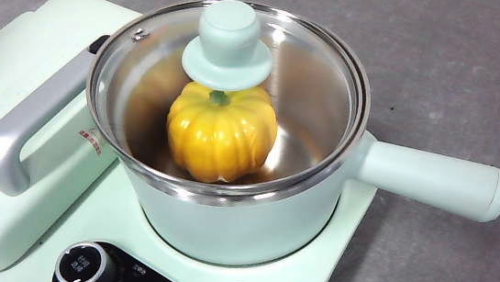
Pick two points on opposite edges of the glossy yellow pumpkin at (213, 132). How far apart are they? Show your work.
True size ≈ 7.5 cm
Edges: (168, 129), (274, 138)
Size in the image = √((274 − 168)² + (138 − 129)²) = 106 px
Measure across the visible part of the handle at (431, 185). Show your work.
True size ≈ 2.8 cm
Edges: (426, 203), (440, 155)
Size in the image = √((440 − 426)² + (203 − 155)²) = 50 px
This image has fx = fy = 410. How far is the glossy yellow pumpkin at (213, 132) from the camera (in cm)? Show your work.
Depth = focal length × true size ÷ size in the image = 410 × 7.5 ÷ 106 = 29.0 cm
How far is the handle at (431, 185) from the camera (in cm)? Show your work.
Depth = focal length × true size ÷ size in the image = 410 × 2.8 ÷ 50 = 23.0 cm
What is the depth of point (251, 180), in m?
0.303
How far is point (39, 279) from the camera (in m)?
0.278
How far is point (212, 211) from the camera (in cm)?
21.8
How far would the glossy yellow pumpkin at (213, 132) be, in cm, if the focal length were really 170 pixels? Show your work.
Depth = focal length × true size ÷ size in the image = 170 × 7.5 ÷ 106 = 12.0 cm
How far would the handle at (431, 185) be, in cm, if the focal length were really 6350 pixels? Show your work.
Depth = focal length × true size ÷ size in the image = 6350 × 2.8 ÷ 50 = 355.6 cm
